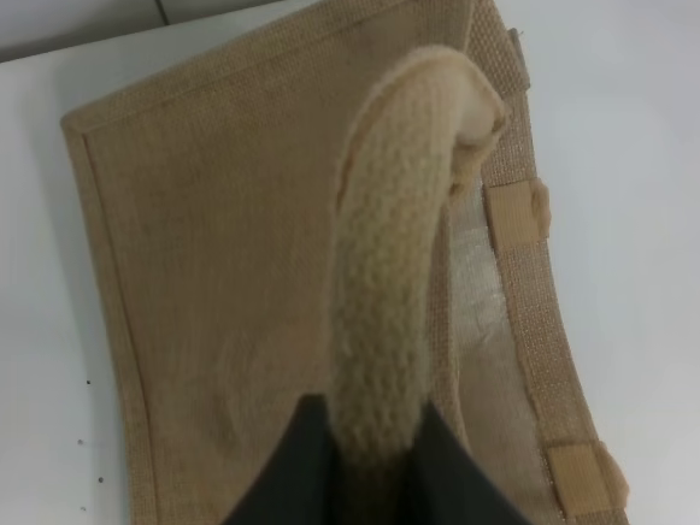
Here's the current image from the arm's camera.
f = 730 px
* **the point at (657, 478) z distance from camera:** 0.351 meters.
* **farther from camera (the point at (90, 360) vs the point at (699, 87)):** The point at (90, 360).
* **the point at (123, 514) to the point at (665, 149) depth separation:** 0.058 meters.
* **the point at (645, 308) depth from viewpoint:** 0.356 meters.
